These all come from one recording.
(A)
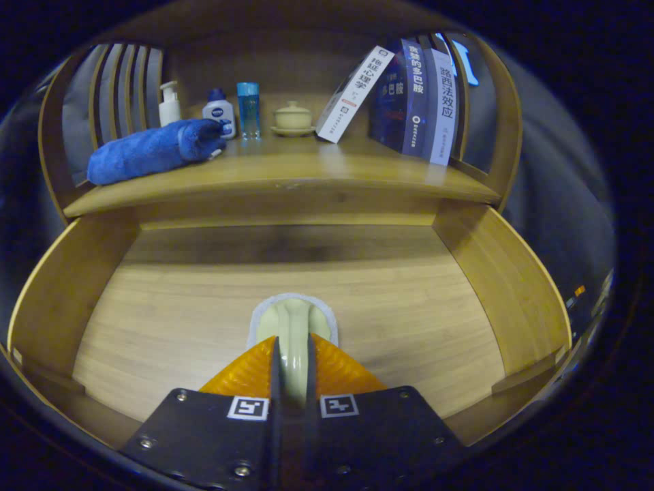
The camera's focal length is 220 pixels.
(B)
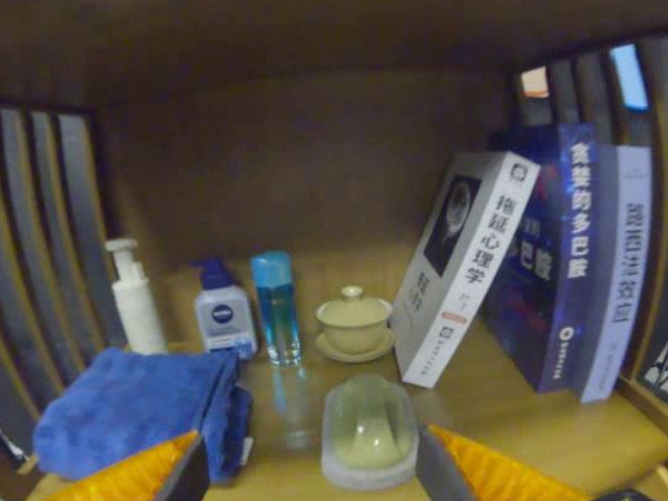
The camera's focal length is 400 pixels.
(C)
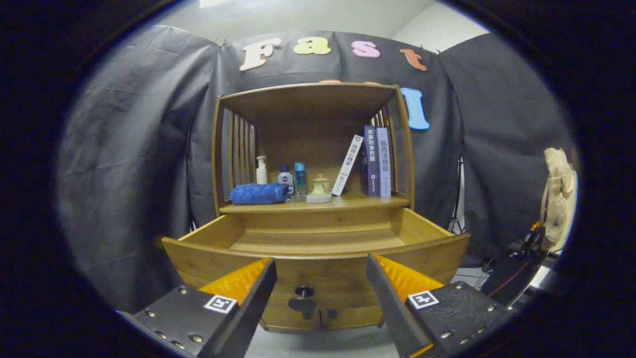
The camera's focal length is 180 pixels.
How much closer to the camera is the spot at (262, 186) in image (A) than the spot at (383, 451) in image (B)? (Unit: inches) 2.5 inches.
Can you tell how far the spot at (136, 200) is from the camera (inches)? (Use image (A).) 5.7 inches.
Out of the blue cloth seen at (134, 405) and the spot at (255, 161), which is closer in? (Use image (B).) The blue cloth seen at (134, 405).
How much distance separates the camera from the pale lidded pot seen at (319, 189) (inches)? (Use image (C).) 20.5 inches.
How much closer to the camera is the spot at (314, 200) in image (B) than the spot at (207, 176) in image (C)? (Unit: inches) 11.5 inches.
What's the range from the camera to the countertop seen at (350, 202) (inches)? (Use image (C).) 19.1 inches.
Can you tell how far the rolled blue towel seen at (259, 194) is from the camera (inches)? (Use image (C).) 19.5 inches.
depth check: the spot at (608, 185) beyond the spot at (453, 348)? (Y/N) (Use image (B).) N.
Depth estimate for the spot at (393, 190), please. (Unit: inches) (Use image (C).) 21.4 inches.
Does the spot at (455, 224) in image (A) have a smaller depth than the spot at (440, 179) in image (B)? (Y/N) Y.
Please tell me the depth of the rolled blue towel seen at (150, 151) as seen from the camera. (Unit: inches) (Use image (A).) 6.4 inches.
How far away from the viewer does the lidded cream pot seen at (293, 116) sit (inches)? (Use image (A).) 12.9 inches.
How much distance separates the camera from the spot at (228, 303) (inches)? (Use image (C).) 2.3 inches.
